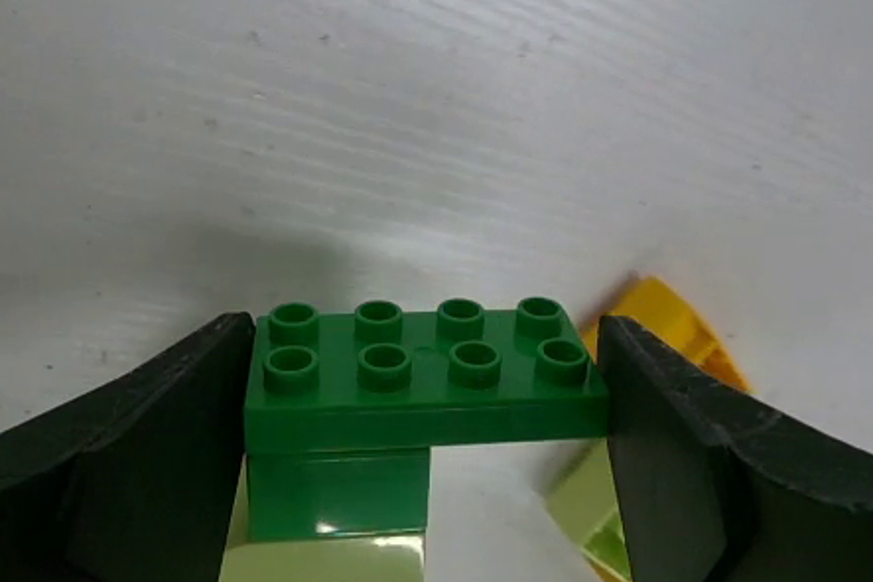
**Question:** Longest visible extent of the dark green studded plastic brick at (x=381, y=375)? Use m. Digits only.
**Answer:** 0.059

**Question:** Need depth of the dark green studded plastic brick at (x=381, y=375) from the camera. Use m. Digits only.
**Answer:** 0.127

